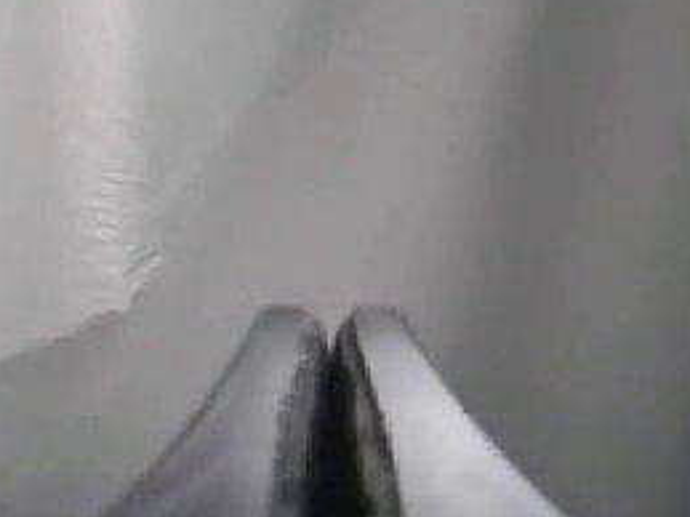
the spot at <46, 427> vs the spot at <414, 414> depth delta ... 31.1 in
distance from camera to the spot at <150, 273> ... 34.1 in
depth at the spot at <462, 163> ... 34.7 in
line length the spot at <142, 131> to the spot at <150, 273> ... 3.7 in
viewer distance to the spot at <142, 131> ... 33.1 in
the spot at <105, 246> range from camera ... 33.7 in
depth at the spot at <352, 257> ... 34.9 in
